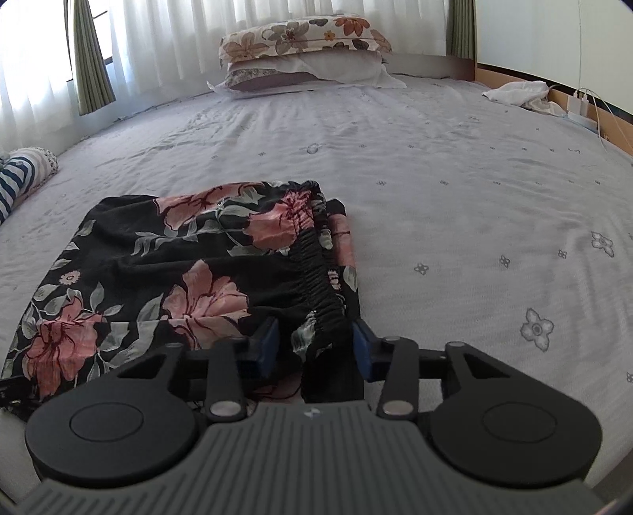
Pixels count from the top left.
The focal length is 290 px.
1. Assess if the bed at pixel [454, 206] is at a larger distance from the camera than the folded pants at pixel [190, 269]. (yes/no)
yes
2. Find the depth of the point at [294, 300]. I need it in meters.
0.177 meters or so.
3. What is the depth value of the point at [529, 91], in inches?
About 29.9 inches from the camera.
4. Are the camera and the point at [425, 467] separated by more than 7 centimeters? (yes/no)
no
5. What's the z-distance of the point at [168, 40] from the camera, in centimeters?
Somewhere near 118.5 centimeters.
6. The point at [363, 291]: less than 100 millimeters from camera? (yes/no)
no
